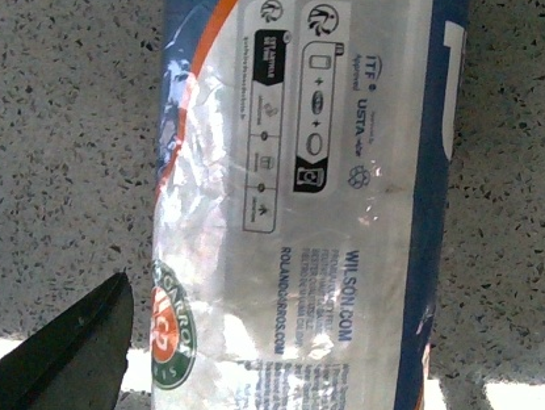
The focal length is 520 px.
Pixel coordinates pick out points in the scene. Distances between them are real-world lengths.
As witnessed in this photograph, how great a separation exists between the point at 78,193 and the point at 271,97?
0.114 m

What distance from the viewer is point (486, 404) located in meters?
0.168

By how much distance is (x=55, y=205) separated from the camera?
186 millimetres

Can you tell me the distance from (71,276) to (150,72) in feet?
0.256

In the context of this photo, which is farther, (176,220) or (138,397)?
(138,397)

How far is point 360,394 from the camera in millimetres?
105

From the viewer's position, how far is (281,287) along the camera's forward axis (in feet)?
0.327

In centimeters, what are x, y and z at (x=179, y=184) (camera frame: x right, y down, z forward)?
(-1.8, -0.4, 10.4)

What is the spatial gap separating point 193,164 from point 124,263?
3.76 inches

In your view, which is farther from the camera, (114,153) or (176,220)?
(114,153)

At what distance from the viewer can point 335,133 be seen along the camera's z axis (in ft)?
0.307

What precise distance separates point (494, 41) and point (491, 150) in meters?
0.032

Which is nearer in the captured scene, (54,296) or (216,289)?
(216,289)

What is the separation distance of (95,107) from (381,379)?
0.417 ft

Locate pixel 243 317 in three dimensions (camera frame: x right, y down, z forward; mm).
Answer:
(-5, 21, 102)

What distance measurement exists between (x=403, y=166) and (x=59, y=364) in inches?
2.59

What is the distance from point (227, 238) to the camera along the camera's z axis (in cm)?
10.0

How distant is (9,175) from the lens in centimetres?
18.8

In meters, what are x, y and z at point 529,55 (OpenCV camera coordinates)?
(0.075, -0.043, 0.146)

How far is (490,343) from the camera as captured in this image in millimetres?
164

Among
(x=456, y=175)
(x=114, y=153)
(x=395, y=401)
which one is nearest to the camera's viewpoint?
(x=395, y=401)

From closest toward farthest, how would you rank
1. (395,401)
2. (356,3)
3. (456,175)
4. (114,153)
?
(356,3) < (395,401) < (456,175) < (114,153)

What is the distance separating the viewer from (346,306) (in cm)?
10.1
